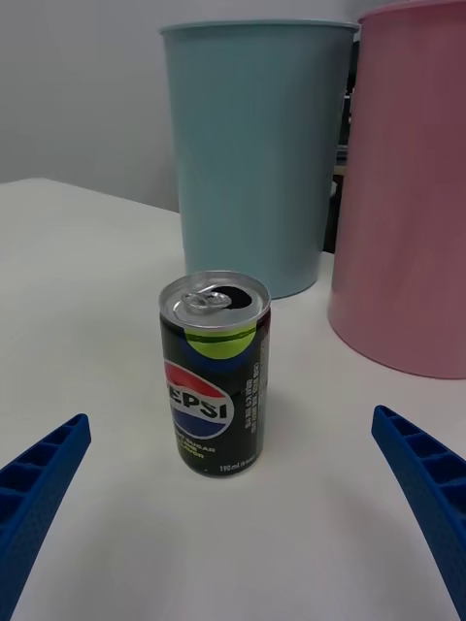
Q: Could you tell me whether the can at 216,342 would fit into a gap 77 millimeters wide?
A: yes
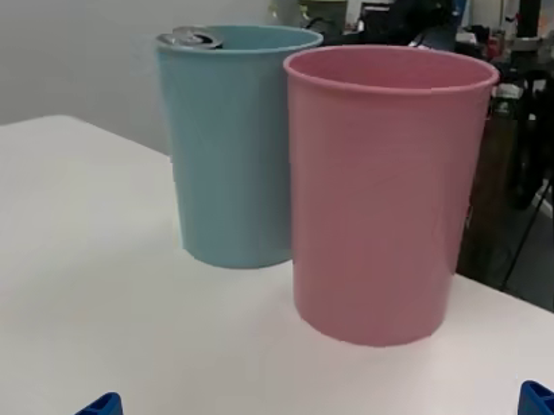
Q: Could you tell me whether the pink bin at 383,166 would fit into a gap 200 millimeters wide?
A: yes
